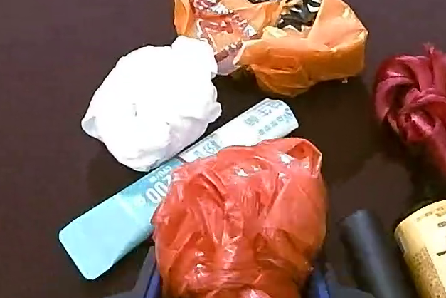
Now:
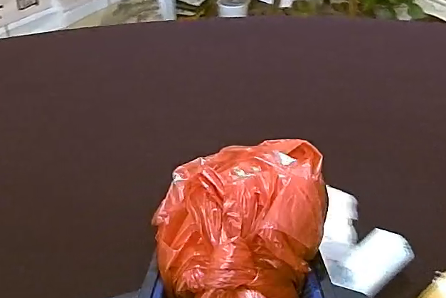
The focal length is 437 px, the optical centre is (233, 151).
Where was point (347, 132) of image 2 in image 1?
hidden
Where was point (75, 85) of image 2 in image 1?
out of view
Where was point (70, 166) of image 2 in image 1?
out of view
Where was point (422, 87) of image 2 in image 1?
out of view
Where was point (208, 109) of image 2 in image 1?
out of view
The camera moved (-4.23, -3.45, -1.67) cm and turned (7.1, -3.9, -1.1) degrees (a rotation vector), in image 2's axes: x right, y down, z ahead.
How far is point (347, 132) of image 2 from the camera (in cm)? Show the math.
Match in image 1: hidden, so can't triangulate
Depth by eye ≈ 25.2 cm
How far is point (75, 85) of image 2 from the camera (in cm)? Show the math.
Match in image 1: out of view, so can't triangulate
Depth by eye ≈ 29.2 cm
